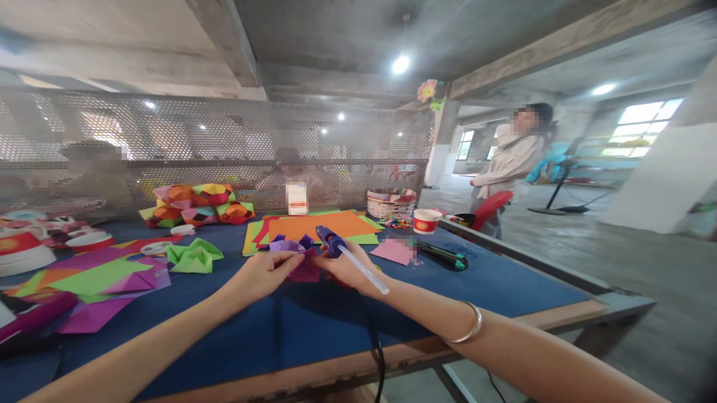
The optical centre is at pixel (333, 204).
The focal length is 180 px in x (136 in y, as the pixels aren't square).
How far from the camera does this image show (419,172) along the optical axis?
2.501 ft

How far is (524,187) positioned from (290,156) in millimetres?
1850

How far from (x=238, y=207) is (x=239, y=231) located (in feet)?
0.340

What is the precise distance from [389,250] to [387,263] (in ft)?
0.178

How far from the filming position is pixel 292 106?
502.8 centimetres

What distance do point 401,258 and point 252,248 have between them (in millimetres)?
342

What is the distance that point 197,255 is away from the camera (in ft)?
1.161

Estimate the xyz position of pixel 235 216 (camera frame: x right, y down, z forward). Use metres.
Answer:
(-0.316, 0.052, 0.574)

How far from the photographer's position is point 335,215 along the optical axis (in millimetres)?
644

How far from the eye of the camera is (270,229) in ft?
1.750

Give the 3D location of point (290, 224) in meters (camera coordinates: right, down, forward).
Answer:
(-0.137, 0.086, 0.573)

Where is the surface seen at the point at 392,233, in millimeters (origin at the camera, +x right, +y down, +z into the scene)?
(169, 110, 505)

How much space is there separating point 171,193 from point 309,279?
0.518 metres

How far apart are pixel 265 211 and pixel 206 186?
22.7 centimetres

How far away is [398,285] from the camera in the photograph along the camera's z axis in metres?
0.231

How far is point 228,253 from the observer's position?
1.341ft

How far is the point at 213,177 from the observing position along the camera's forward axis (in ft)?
8.683

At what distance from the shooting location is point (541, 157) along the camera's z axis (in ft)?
3.809
